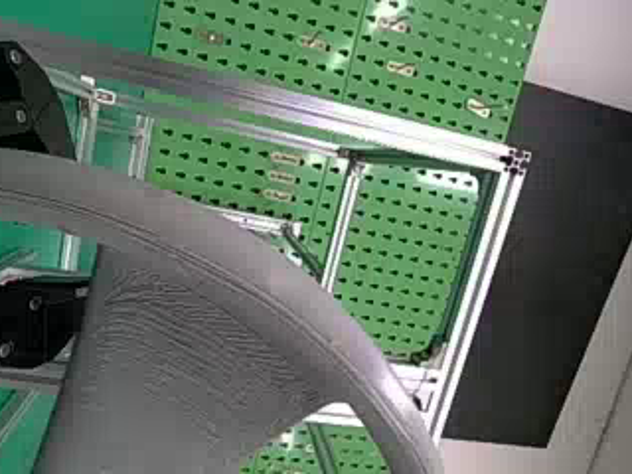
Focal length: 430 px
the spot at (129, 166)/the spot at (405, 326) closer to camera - The spot at (129, 166)
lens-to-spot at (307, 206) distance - 118.0 cm
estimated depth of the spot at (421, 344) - 135.1 cm
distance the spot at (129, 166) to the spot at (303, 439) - 96.1 cm
